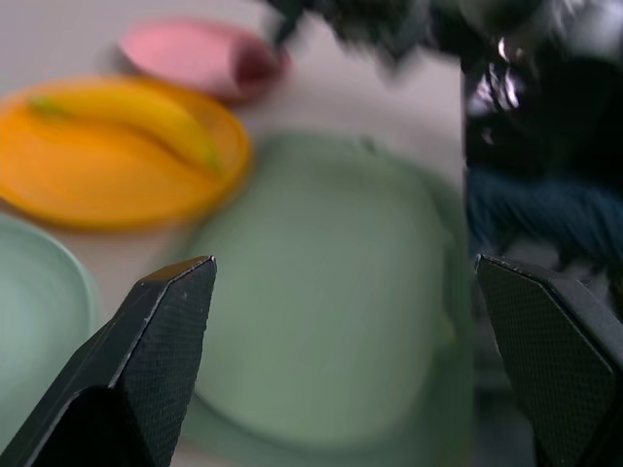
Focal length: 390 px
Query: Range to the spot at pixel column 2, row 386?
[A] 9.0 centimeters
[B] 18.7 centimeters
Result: [B] 18.7 centimeters
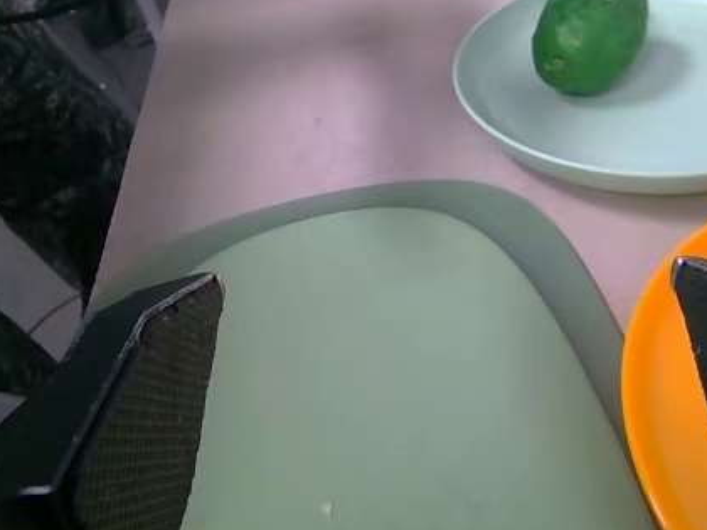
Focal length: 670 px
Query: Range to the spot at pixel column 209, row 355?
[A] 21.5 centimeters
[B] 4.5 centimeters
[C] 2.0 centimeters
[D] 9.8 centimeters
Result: [D] 9.8 centimeters
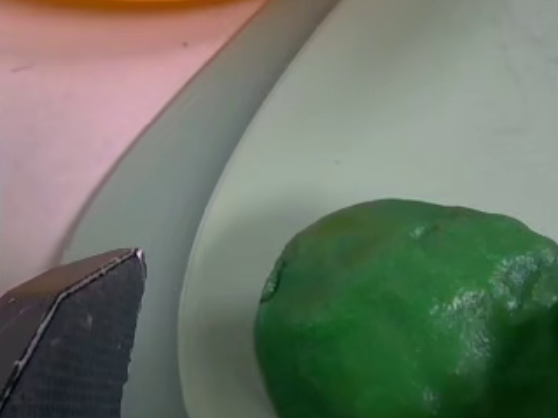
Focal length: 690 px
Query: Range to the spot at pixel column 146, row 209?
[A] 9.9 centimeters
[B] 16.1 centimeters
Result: [B] 16.1 centimeters
